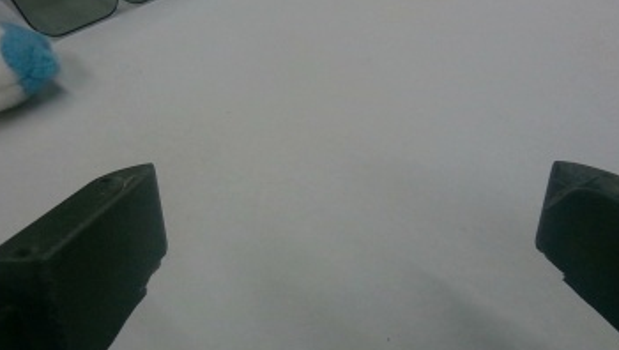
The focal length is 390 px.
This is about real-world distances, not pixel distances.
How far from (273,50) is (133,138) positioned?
3.76 inches

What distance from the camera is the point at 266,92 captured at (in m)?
0.20

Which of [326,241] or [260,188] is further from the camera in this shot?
[260,188]

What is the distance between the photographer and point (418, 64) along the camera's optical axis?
207mm

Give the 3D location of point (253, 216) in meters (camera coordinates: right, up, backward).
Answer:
(-0.021, -0.016, -0.148)

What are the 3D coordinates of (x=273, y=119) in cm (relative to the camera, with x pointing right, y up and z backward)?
(-1.7, 2.7, -18.7)

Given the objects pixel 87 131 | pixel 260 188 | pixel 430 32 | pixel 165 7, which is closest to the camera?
pixel 260 188

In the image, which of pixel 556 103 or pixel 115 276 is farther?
pixel 556 103

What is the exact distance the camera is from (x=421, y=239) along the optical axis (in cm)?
13.4

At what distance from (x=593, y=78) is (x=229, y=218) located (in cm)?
18.7

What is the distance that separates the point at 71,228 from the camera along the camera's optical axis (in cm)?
6.3

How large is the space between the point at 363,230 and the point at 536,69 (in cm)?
13.5

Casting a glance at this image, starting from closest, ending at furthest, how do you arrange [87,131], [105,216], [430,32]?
[105,216] < [87,131] < [430,32]

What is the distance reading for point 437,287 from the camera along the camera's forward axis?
122mm

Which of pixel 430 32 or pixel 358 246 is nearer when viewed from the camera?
pixel 358 246

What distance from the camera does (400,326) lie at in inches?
4.52

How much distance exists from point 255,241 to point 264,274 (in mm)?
14

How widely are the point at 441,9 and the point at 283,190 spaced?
173mm

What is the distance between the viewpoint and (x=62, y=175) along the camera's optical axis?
6.84 inches

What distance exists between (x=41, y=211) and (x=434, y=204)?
0.517ft

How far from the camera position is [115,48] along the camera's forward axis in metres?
0.25

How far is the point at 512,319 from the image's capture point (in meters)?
0.11

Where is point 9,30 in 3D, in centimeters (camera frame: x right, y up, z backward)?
(-15.3, 7.4, -20.2)
